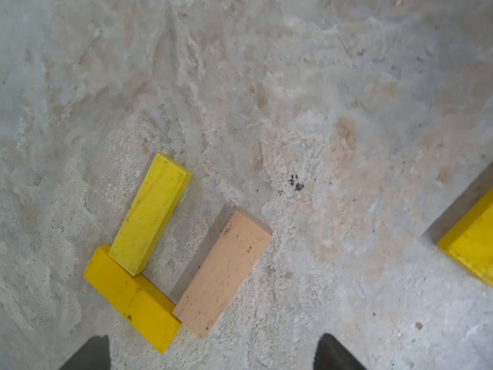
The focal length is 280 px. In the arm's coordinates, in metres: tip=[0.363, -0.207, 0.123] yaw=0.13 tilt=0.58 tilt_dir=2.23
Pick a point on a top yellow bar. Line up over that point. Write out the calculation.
Top yellow bar: pixel (166, 180)
Going straight down, the gripper lands at: (259, 264)
Offset right in the picture ≈ -0.064 m
Offset up in the picture ≈ 0.056 m
Picture right, in the arm's axes = (cos(yaw), sin(yaw)) = (cos(0.13), sin(0.13)) = (0.992, 0.130)
Picture up, in the arm's axes = (-sin(yaw), cos(yaw)) = (-0.130, 0.992)
Move = offset right * picture right + offset up * picture up = -0.064 * (0.992, 0.130) + 0.056 * (-0.130, 0.992) = (-0.071, 0.047) m
New position = tip + move = (0.363, -0.207) + (-0.071, 0.047) = (0.292, -0.160) m
Length of the move = sqrt((-0.071)^2 + 0.047^2) = 0.085 m
Lined up to begin with (within 0.02 m)? 0.085 >= 0.02, so no
